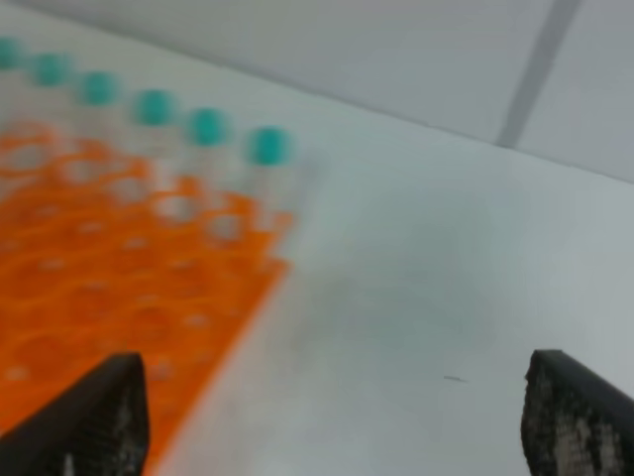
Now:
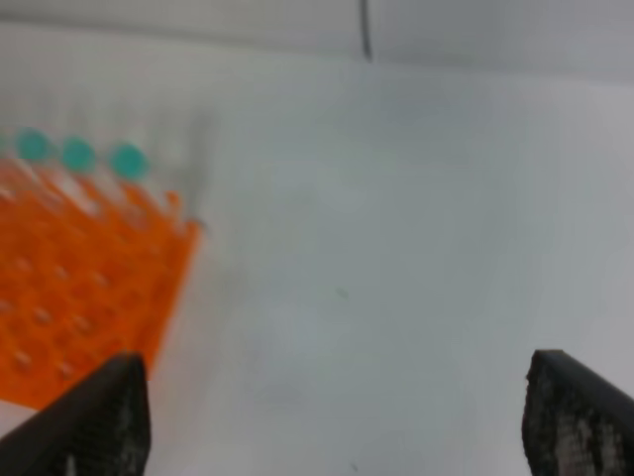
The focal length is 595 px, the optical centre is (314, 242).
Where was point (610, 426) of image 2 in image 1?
on the gripper
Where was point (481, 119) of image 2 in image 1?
[612, 217]
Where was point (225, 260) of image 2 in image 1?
[300, 304]
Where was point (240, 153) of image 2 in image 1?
[331, 193]
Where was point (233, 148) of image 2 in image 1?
[323, 186]
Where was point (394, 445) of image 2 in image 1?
out of view
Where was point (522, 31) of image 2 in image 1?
out of view
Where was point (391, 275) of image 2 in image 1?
[511, 365]
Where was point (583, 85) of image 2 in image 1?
out of view
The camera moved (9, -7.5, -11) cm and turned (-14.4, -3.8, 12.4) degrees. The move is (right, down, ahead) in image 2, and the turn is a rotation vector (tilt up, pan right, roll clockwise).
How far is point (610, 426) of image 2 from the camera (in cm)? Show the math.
Match in image 1: it moves with the camera, so can't triangulate
Depth by eye ≈ 8.9 cm
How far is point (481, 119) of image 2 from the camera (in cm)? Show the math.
Match in image 1: (612, 217)
Lens distortion: small
With the camera's turn undone = (612, 217) rotated by (14.4, 3.8, -12.4) degrees = (652, -17)
Disparity in x = 652 - 481 = 171 px
Pixels from centre = 652 - 314 = 338 px
Depth = (focal length × move right - pixels from centre × move ahead) / disparity = (595 × 9 - 338 × (-11)) / 171 = (5355 - (-3718)) / 171 = 9073 / 171 = 53.1 cm
